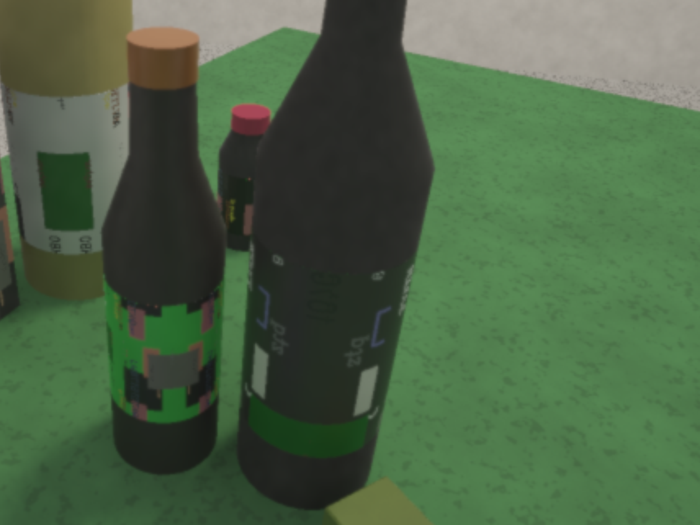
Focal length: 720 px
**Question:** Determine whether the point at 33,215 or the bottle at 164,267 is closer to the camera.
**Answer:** bottle at 164,267

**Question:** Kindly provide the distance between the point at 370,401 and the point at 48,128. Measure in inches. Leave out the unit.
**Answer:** 10.0

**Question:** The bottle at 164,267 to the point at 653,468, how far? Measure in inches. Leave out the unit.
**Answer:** 12.1

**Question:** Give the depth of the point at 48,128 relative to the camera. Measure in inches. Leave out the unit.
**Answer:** 16.5

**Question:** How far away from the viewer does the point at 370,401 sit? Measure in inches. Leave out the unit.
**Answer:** 13.9

